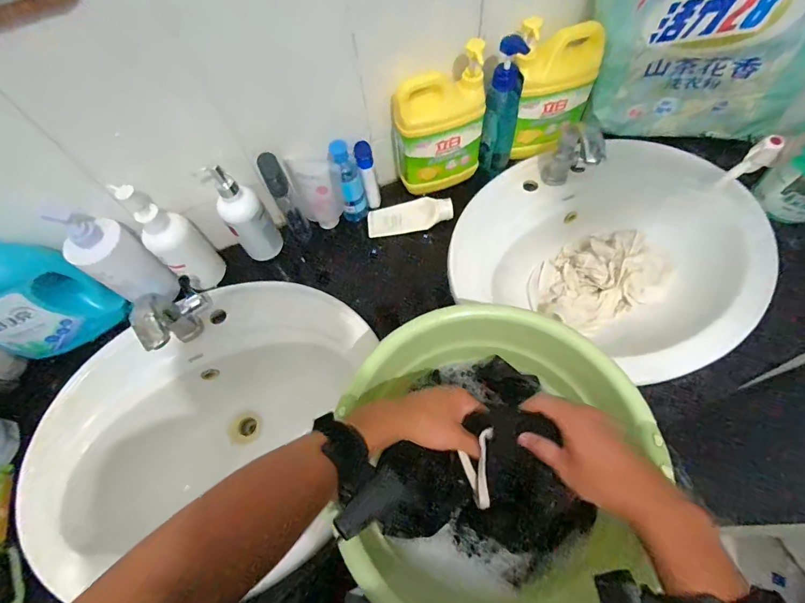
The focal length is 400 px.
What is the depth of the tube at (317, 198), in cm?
69.4
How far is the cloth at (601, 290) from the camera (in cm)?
74.8
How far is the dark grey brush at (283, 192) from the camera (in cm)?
66.3
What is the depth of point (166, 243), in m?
0.584
